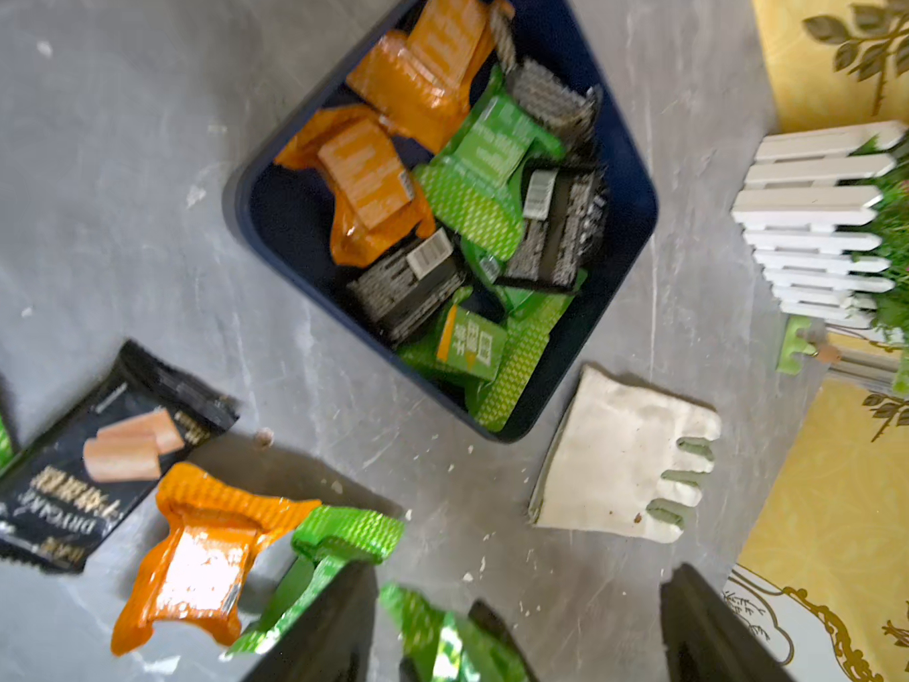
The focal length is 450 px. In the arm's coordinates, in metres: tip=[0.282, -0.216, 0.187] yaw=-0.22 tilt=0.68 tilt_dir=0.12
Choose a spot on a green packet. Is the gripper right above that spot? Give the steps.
Green packet: pixel (339, 537)
Going straight down, the gripper lands at: (298, 364)
Error right in the image ~ 0.008 m
Error up in the image ~ -0.095 m
Image right, in the arm's axes = (cos(yaw), sin(yaw)) = (cos(-0.22), sin(-0.22)) = (0.976, -0.218)
Image up, in the arm's axes = (-sin(yaw), cos(yaw)) = (0.218, 0.976)
Move = error right * image right + error up * image up = 0.008 * (0.976, -0.218) + (-0.095) * (0.218, 0.976) = (-0.013, -0.094) m
Target = tip + move = (0.282, -0.216) + (-0.013, -0.094) = (0.269, -0.310) m
Distance to move = sqrt((-0.013)**2 + (-0.094)**2) = 0.095 m
Lined up (within 0.02 m)? 0.095 >= 0.02, so no
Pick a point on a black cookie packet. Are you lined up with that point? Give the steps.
Black cookie packet: pixel (62, 495)
Going straight down, the gripper lands at: (298, 364)
Error right in the image ~ -0.094 m
Error up in the image ~ -0.028 m
Image right, in the arm's axes = (cos(yaw), sin(yaw)) = (cos(-0.22), sin(-0.22)) = (0.976, -0.218)
Image up, in the arm's axes = (-sin(yaw), cos(yaw)) = (0.218, 0.976)
Move = error right * image right + error up * image up = -0.094 * (0.976, -0.218) + (-0.028) * (0.218, 0.976) = (-0.098, -0.007) m
Target = tip + move = (0.282, -0.216) + (-0.098, -0.007) = (0.184, -0.223) m
Distance to move = sqrt((-0.098)**2 + (-0.007)**2) = 0.098 m
Lined up (within 0.02 m)? 0.098 >= 0.02, so no
